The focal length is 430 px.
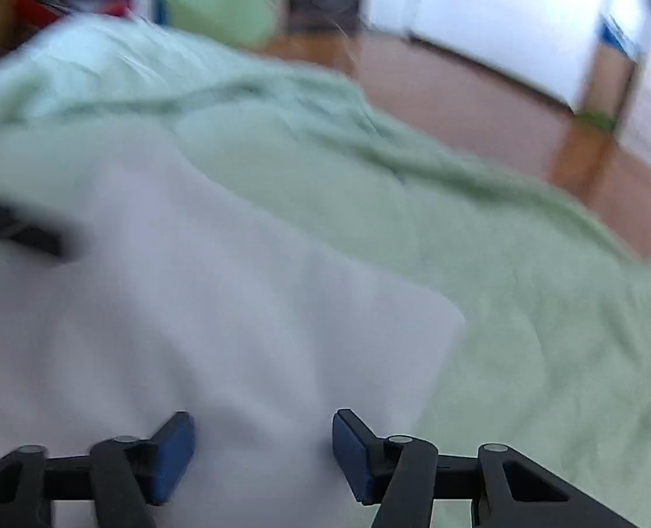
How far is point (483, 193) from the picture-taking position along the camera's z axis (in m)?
0.339

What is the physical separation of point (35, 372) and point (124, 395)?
0.151ft

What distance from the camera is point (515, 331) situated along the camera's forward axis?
224 millimetres

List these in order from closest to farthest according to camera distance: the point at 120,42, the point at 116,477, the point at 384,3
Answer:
the point at 116,477
the point at 120,42
the point at 384,3

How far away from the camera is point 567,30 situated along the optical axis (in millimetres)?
1002

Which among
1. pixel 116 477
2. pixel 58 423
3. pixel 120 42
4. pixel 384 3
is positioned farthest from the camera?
pixel 384 3

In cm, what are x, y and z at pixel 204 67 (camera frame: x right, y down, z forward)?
(-12.6, -22.4, 43.4)

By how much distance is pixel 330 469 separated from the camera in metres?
0.141

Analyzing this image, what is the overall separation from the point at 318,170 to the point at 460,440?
23.2cm

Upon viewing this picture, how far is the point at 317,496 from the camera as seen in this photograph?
133mm

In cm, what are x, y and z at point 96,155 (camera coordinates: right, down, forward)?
(-17.6, -9.1, 29.8)

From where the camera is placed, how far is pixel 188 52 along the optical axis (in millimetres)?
446

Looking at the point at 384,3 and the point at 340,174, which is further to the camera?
the point at 384,3

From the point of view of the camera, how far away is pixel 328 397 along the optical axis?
173 millimetres

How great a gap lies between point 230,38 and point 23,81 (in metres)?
0.615

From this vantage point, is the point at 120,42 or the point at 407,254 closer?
the point at 407,254

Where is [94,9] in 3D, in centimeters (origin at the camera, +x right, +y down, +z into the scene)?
(-35.0, -43.5, 53.9)

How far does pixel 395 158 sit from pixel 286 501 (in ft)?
0.970

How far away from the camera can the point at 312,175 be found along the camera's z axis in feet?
1.074

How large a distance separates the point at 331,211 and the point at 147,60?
0.305m

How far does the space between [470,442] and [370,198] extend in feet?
0.623

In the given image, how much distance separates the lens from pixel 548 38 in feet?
3.477

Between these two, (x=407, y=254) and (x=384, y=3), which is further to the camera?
(x=384, y=3)
